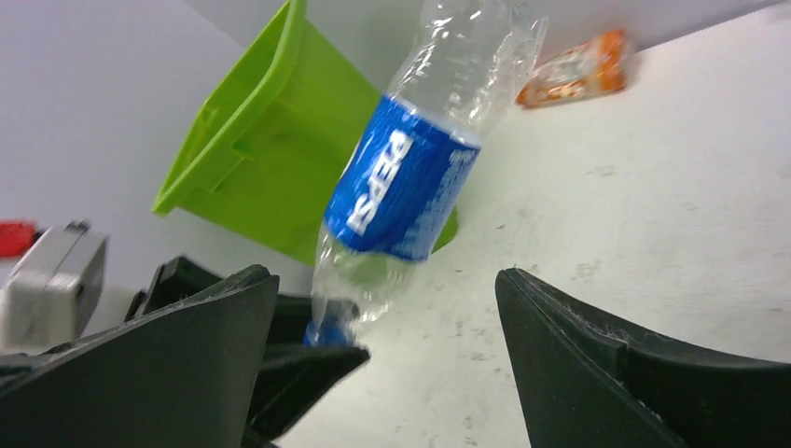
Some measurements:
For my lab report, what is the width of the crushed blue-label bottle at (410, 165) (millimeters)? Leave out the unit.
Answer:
59
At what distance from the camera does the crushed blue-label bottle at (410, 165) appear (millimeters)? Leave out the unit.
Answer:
195
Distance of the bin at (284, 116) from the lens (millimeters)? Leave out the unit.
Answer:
463
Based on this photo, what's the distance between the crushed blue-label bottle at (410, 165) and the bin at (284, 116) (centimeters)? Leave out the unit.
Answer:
31.4
